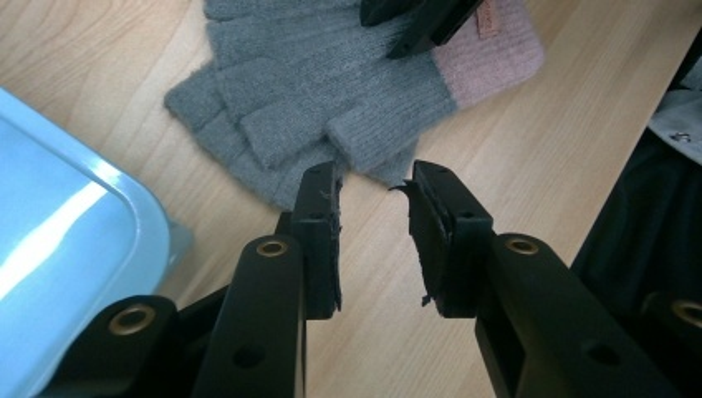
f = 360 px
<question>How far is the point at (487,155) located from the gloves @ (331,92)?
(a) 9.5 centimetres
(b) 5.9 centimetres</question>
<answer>(a)</answer>
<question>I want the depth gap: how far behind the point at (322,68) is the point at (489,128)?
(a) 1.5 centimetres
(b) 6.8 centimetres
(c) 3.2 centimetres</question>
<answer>(c)</answer>
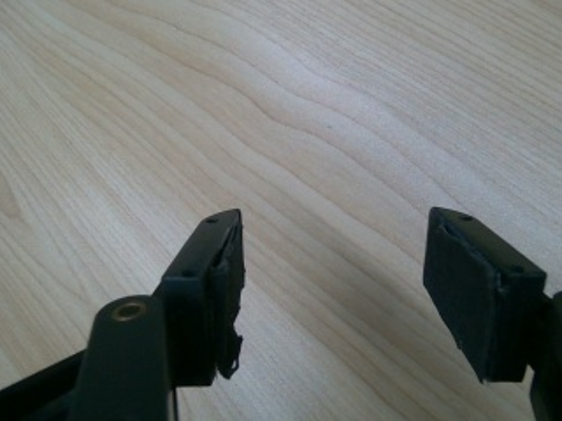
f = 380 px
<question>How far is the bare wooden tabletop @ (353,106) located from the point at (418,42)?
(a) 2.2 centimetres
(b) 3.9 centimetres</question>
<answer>(b)</answer>
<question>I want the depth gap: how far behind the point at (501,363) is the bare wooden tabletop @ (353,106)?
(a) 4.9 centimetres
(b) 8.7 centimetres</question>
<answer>(b)</answer>
